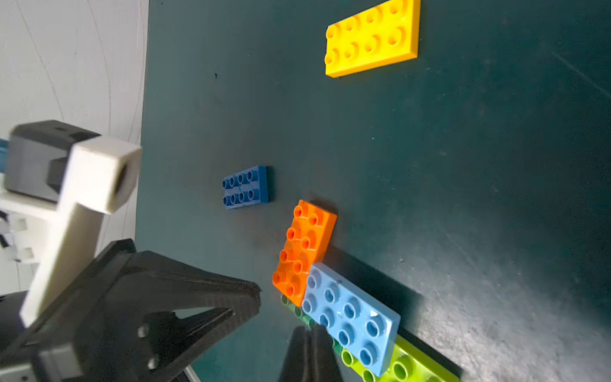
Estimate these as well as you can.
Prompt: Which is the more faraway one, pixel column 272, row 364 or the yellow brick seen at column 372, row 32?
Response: Seen from the camera, of pixel column 272, row 364 and the yellow brick seen at column 372, row 32 the further one is pixel column 272, row 364.

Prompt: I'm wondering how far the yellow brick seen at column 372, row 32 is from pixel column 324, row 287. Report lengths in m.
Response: The distance of pixel column 324, row 287 from the yellow brick seen at column 372, row 32 is about 0.153 m.

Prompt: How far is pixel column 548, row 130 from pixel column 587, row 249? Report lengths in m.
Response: The segment joining pixel column 548, row 130 and pixel column 587, row 249 has a length of 0.048 m.

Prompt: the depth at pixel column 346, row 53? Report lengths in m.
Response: The z-distance from the camera to pixel column 346, row 53 is 0.192 m.

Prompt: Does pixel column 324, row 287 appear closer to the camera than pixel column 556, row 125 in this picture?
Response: No

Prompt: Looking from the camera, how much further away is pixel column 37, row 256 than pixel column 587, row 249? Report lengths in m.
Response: Measured from the camera, pixel column 37, row 256 sits behind pixel column 587, row 249 by 0.029 m.

